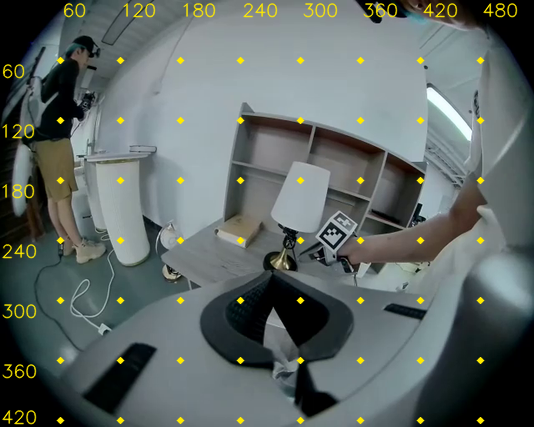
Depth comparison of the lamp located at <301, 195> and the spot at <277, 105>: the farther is the spot at <277, 105>.
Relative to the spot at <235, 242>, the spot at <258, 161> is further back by 3.6 inches.
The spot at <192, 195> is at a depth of 31.7 inches.
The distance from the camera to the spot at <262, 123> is 20.9 inches.
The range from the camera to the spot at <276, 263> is 18.0 inches.
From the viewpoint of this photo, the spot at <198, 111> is 24.4 inches away.
